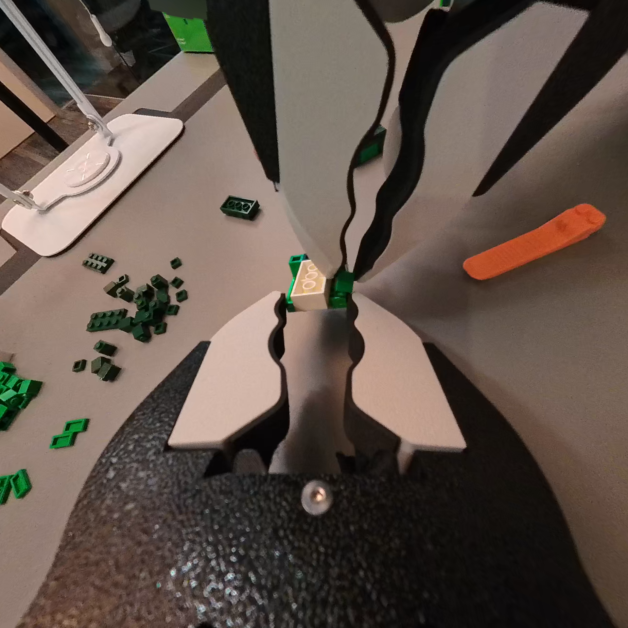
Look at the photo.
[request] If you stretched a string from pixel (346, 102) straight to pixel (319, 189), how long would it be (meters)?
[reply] That's roughly 0.023 meters.
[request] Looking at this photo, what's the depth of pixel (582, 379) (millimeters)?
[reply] It's 122 millimeters away.
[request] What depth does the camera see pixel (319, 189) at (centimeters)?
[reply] Somewhere near 8.2 centimeters.
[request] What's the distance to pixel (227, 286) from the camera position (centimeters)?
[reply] Roughly 20.1 centimeters from the viewpoint.
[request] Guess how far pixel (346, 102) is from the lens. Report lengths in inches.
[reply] Somewhere near 2.5 inches.
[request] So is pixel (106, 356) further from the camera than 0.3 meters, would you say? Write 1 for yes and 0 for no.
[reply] 0
